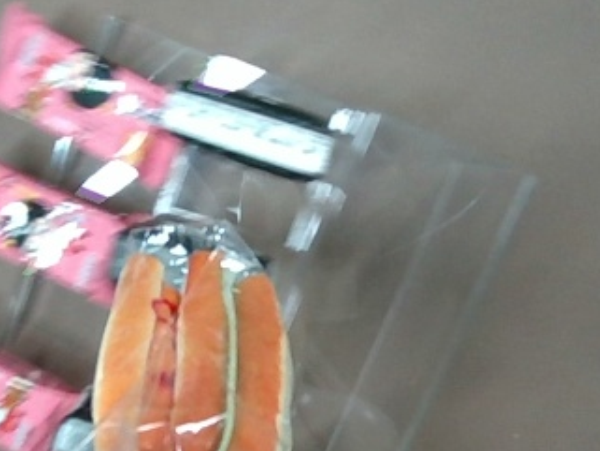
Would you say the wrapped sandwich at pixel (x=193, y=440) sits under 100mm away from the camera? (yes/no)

no

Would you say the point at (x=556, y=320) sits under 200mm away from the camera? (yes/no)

no

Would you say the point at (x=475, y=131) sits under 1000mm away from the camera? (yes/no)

yes

